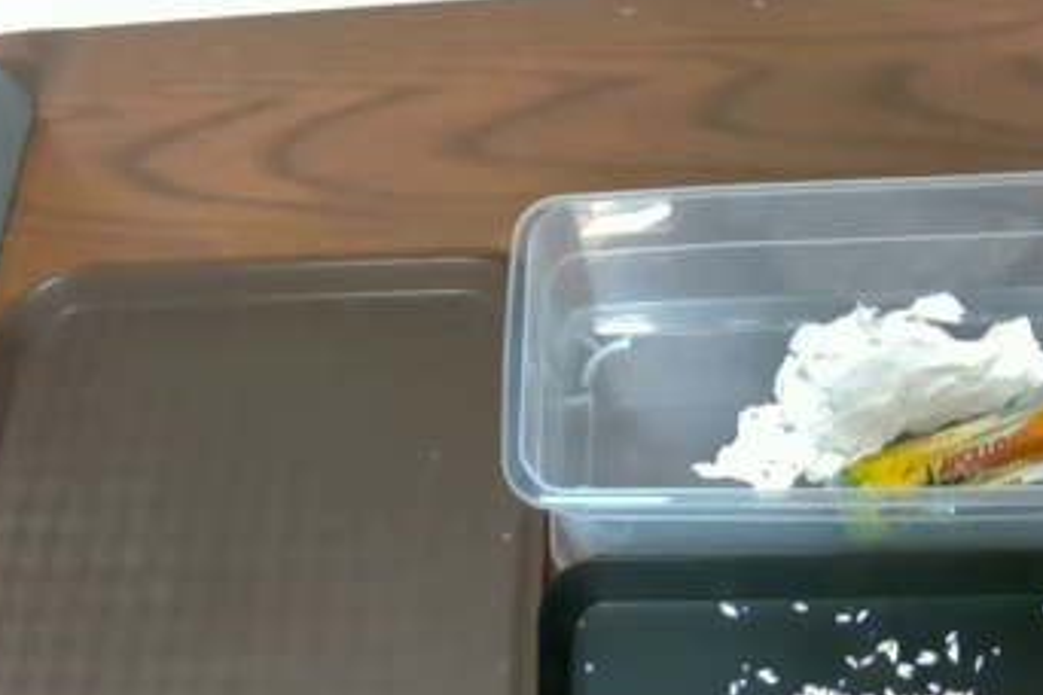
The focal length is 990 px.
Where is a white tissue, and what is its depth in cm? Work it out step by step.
Location: (882, 379)
Endpoints: (837, 321), (887, 439)
Apparent size = √((887 - 837)² + (439 - 321)²) = 128 px
Real size ≈ 5.9 cm
Depth = focal length × real size / apparent size = 990 × 5.9 / 128 = 45.6 cm
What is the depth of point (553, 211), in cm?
39.2
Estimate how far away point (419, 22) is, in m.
0.57
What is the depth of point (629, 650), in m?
0.43
